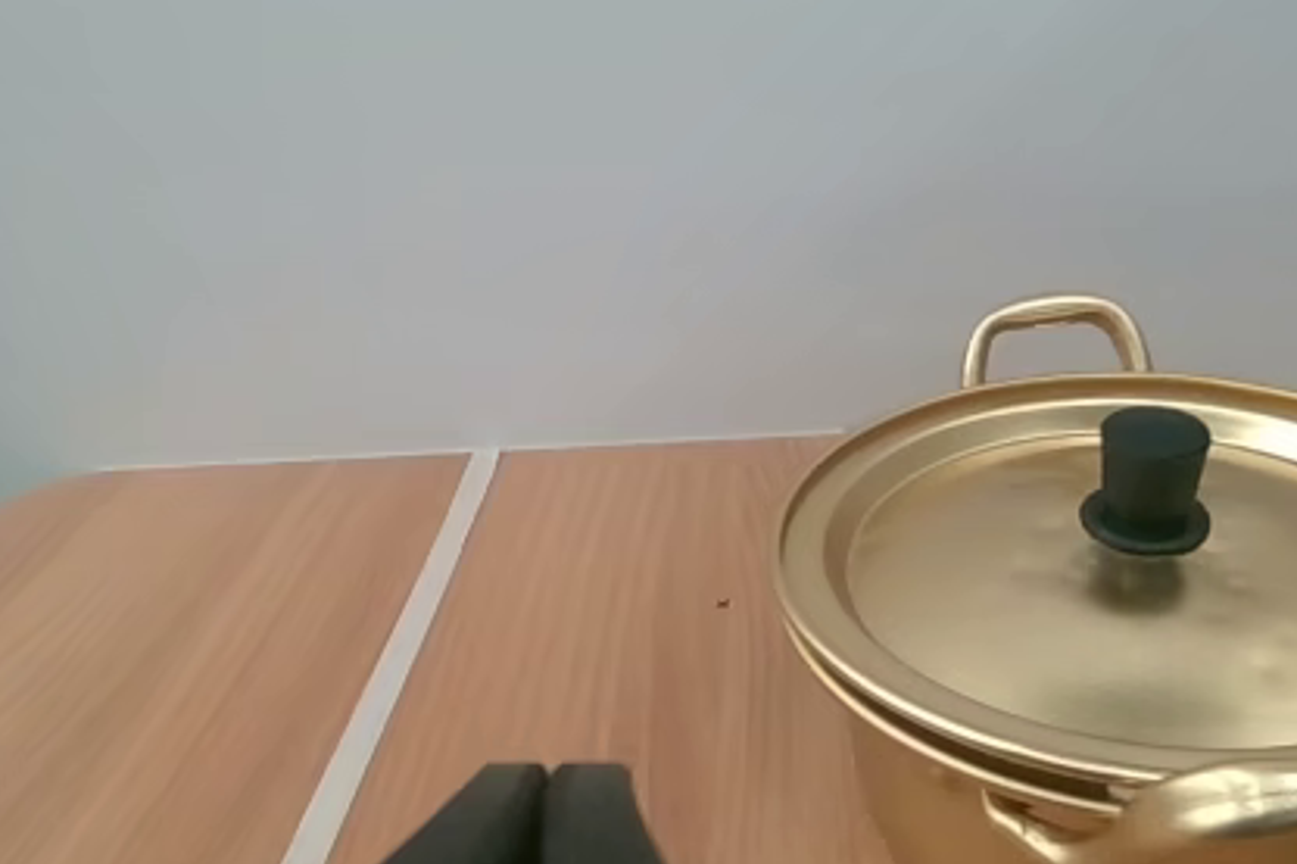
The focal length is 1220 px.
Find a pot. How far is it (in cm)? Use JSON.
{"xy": [1192, 653], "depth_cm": 23.8}
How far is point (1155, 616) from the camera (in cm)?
24.7
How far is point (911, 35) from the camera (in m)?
0.41
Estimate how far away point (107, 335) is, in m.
0.50
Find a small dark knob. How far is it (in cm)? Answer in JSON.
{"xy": [1148, 513], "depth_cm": 26.3}
